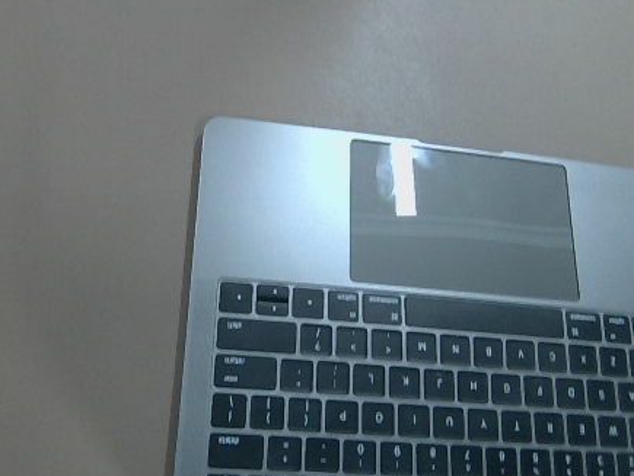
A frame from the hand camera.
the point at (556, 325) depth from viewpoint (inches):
15.3
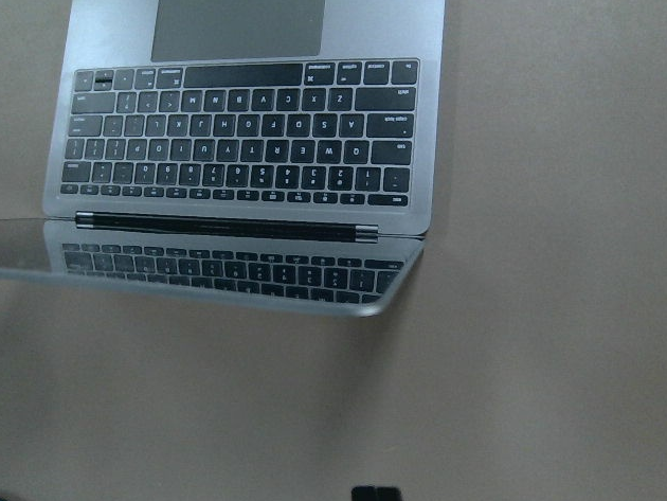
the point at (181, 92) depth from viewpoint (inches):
14.6
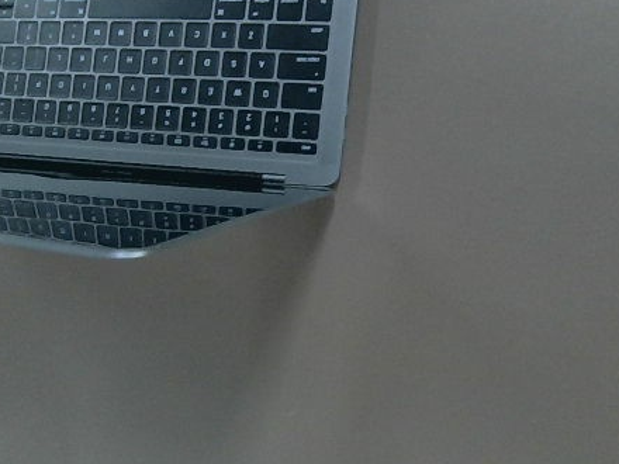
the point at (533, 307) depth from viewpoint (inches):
14.0
